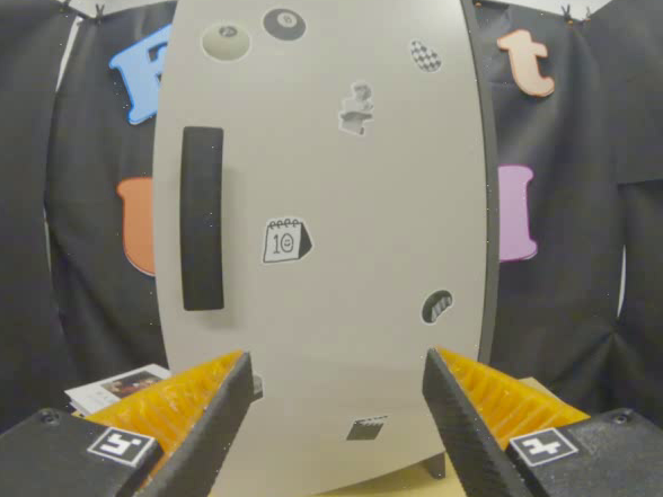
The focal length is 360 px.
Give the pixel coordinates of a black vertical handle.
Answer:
(202,218)

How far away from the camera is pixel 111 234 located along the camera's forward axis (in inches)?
32.47

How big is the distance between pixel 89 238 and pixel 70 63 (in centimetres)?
62.2

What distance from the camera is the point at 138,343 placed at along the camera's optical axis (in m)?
0.841

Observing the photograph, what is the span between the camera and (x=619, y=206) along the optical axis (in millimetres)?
866

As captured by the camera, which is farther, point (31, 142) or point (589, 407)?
point (589, 407)

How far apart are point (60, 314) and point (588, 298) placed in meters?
1.564

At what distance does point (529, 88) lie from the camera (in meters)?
0.866

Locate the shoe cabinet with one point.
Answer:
(332, 175)

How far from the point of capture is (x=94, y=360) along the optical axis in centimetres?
81.7

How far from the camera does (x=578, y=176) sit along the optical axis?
88.3cm

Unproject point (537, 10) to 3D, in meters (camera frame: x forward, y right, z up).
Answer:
(0.818, 0.719, 0.906)

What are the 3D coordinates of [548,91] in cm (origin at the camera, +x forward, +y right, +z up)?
(85.8, 66.8, 52.6)

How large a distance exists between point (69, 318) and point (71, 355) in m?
0.138

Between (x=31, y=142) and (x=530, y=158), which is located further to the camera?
(x=530, y=158)

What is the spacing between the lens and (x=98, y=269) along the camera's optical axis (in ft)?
2.662

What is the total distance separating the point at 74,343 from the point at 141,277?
338mm

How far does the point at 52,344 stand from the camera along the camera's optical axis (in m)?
0.748
